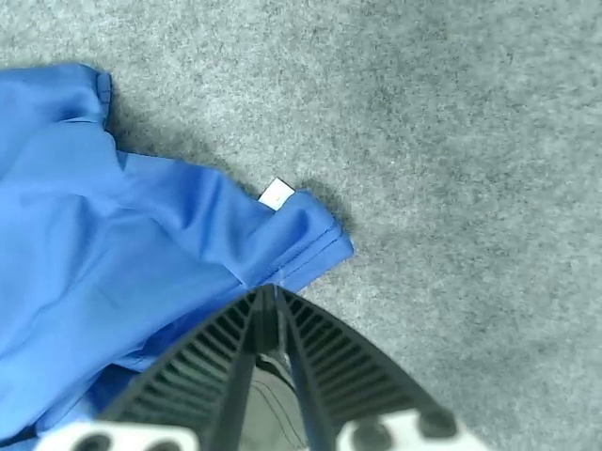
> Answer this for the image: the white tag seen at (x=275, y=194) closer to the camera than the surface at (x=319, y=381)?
No
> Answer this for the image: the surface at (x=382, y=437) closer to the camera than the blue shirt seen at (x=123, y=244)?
Yes
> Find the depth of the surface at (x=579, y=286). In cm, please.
23.6 cm, roughly.
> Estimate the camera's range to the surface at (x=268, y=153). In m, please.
That's 0.232 m.
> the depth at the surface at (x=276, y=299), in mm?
About 128 mm from the camera.
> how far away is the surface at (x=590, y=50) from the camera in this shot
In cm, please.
The depth is 21.6 cm.
